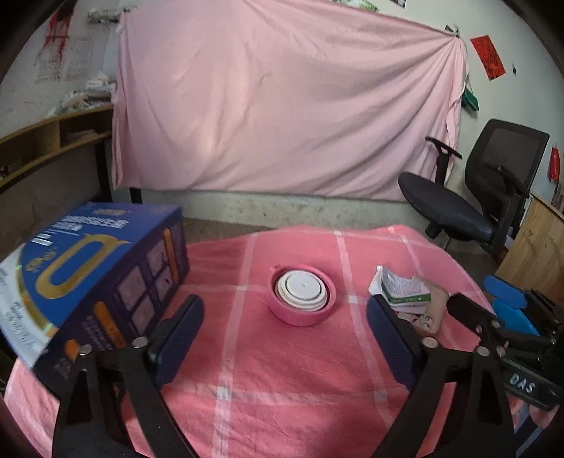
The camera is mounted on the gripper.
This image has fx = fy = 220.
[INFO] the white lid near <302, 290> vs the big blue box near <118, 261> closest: The big blue box
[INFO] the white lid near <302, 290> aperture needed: 4.4 centimeters
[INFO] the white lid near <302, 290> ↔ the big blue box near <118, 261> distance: 13.6 centimeters
